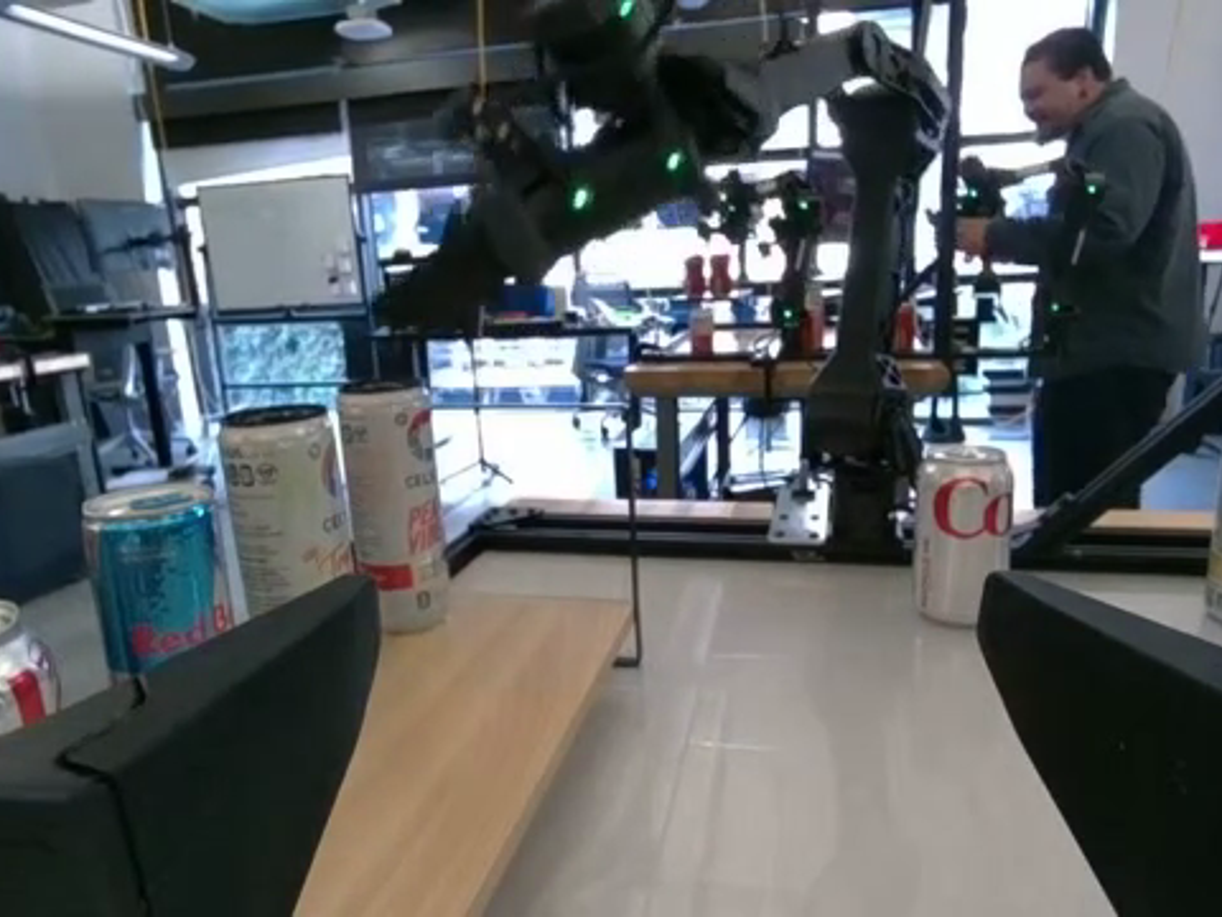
Q: If the silver Diet Coke can at pixel (966,482) and the blue-and-silver can at pixel (151,523) were packed in a box in reverse order from how the photo shows them, which side would the blue-and-silver can at pixel (151,523) be on, left or right?
A: right
Q: Considering only the silver Diet Coke can at pixel (966,482) and the blue-and-silver can at pixel (151,523), is the blue-and-silver can at pixel (151,523) in the foreground or the background?
A: the foreground
Q: Suppose the silver Diet Coke can at pixel (966,482) gets towed away from the blue-and-silver can at pixel (151,523). Which side of the silver Diet Coke can at pixel (966,482) is at the front, right or left?
A: right
Q: With only the camera's flash lighting them and equally reflective surfaces, which should I tell someone will look dimmer, the silver Diet Coke can at pixel (966,482) or the blue-and-silver can at pixel (151,523)?
A: the silver Diet Coke can
